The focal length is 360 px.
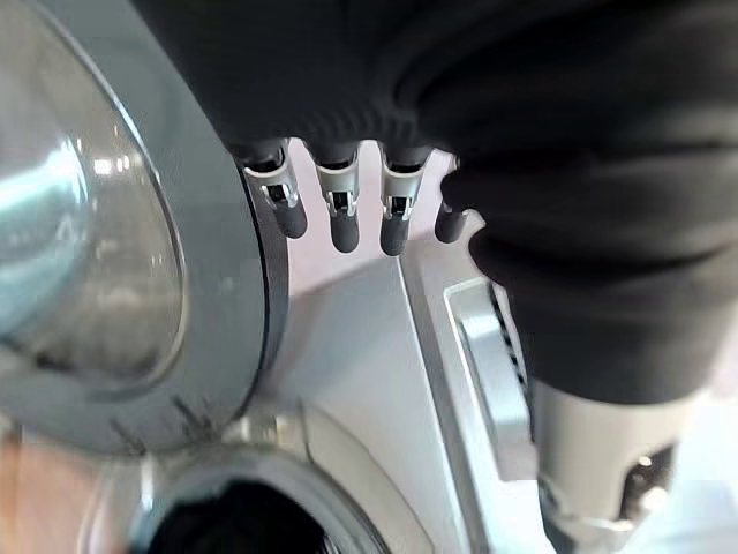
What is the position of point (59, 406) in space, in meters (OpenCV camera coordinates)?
(-0.297, 0.102, 0.337)

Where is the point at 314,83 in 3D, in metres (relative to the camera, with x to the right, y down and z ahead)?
(-0.011, -0.039, 0.066)

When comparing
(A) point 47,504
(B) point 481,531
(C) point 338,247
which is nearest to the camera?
(C) point 338,247

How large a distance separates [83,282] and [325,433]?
0.212 meters

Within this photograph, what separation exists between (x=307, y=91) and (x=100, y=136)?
0.208m

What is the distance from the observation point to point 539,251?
0.065 meters

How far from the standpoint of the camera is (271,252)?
22.3cm

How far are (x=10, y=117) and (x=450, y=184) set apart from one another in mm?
275

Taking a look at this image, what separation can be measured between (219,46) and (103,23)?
0.609 feet

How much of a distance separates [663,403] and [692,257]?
26mm

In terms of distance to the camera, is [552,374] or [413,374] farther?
[413,374]

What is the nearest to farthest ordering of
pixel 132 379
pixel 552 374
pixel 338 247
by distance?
pixel 552 374 < pixel 338 247 < pixel 132 379

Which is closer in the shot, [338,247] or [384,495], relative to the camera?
[338,247]

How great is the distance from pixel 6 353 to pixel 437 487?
381 millimetres

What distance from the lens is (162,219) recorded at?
222 mm

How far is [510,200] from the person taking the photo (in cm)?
6.0

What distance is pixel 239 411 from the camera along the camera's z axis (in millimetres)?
297

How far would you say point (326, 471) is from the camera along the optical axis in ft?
0.966

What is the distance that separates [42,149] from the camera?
8.51 inches

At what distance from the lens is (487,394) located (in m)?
0.249

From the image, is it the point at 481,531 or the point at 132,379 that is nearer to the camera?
the point at 481,531

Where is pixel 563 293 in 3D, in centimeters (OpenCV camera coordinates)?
(3.2, -0.1, 6.3)

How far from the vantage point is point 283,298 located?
0.250 metres
